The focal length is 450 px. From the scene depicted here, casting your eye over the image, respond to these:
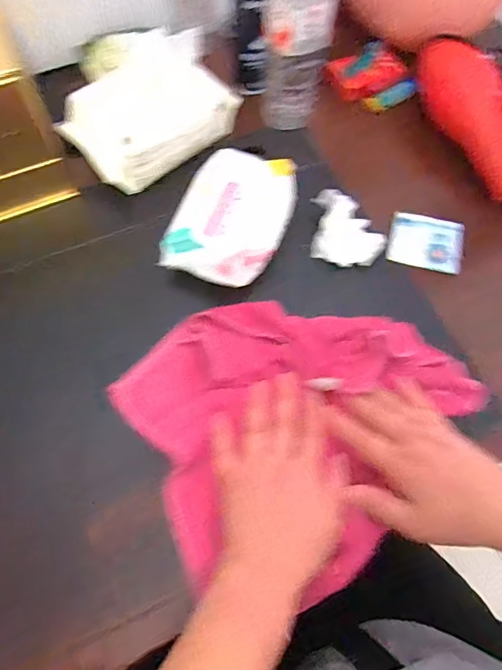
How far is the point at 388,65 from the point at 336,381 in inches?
17.50

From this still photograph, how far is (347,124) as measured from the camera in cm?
61.9

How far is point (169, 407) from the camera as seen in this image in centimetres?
41.8

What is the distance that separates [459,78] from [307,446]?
1.532ft

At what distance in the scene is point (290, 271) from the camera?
55.3 centimetres

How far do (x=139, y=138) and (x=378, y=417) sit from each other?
385 millimetres

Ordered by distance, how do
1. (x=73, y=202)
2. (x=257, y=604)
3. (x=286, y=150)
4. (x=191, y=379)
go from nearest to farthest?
(x=257, y=604)
(x=191, y=379)
(x=73, y=202)
(x=286, y=150)

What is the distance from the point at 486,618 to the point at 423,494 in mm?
336

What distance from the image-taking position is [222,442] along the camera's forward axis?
0.406 meters

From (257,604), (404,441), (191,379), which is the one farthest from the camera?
(191,379)

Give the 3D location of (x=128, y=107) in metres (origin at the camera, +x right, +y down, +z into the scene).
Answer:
(-0.136, -0.252, 0.490)

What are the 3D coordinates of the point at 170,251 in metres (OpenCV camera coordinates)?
(-0.086, -0.090, 0.481)

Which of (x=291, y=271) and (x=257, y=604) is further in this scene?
(x=291, y=271)

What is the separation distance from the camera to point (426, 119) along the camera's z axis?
1.938ft

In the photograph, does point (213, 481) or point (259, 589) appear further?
point (213, 481)

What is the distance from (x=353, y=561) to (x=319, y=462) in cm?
7.9

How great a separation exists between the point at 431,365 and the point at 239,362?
7.34 inches

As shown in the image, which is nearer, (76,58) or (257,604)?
(257,604)

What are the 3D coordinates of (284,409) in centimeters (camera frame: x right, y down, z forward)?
(3.1, 6.9, 42.3)

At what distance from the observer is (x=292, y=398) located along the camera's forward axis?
427 millimetres

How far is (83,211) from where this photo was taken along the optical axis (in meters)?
0.560

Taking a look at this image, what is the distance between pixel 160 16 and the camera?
59.9 cm

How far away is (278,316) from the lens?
1.527ft
